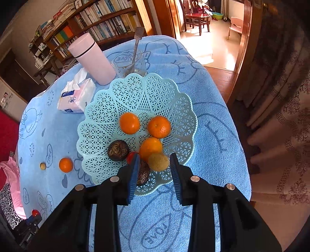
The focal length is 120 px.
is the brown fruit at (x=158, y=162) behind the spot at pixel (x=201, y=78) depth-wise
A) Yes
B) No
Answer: B
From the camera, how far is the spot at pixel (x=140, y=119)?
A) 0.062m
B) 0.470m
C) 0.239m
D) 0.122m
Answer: C
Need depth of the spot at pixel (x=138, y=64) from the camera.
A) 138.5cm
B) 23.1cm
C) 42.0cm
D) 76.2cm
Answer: B
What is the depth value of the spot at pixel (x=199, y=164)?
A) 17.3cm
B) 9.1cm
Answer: A
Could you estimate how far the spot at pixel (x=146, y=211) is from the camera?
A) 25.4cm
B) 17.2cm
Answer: B
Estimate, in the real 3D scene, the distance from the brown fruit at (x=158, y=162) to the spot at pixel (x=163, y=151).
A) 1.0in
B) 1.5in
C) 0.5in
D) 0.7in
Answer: B
